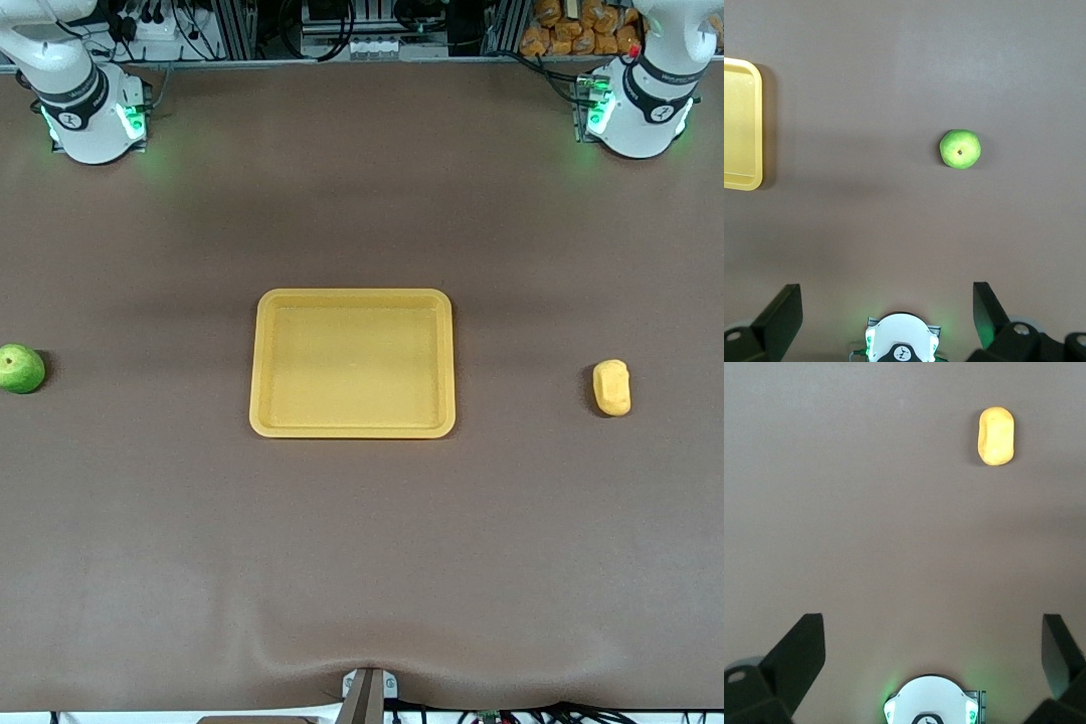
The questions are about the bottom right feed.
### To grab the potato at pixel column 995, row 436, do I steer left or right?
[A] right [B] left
[A] right

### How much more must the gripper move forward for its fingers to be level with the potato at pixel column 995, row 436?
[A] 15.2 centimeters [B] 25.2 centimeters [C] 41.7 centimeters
[C] 41.7 centimeters

